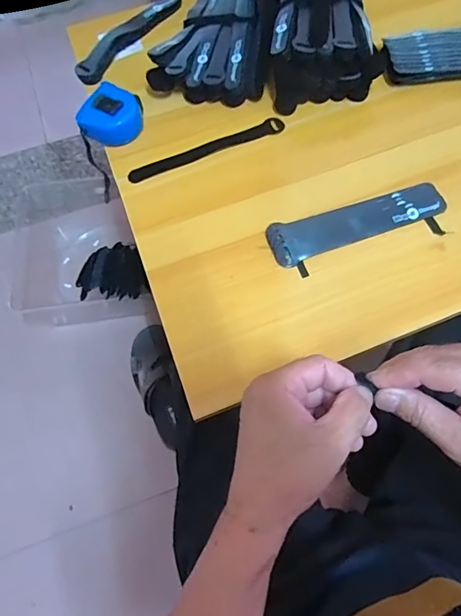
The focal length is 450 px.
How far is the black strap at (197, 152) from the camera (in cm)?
54.5
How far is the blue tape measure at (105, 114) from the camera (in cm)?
54.9
